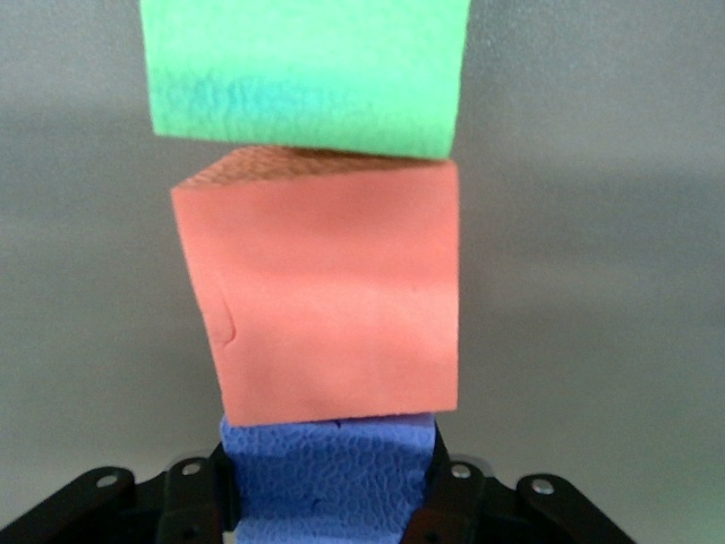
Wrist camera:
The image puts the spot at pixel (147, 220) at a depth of 5.8 in.
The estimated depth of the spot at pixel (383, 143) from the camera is 3.3 in.
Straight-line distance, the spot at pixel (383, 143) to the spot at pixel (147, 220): 3.9 in.
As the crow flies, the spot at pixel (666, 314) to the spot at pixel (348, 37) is 6.3 in.
